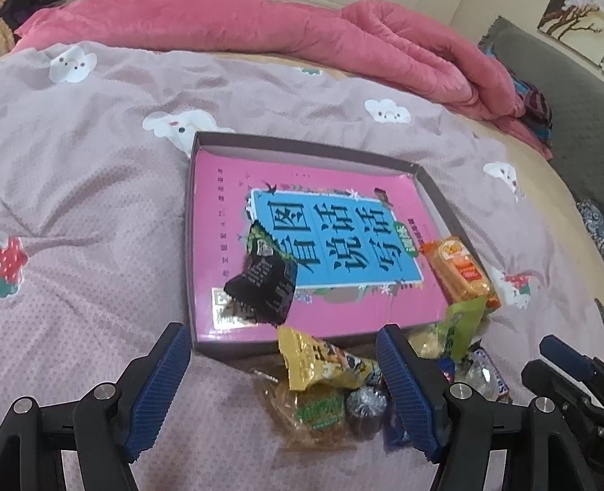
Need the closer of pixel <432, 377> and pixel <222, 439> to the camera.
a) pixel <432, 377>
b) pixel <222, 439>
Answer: a)
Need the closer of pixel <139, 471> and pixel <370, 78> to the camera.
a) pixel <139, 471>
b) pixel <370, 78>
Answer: a)
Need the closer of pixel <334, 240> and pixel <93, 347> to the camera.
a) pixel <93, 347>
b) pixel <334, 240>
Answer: a)
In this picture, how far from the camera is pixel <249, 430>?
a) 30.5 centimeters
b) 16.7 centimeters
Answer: b)
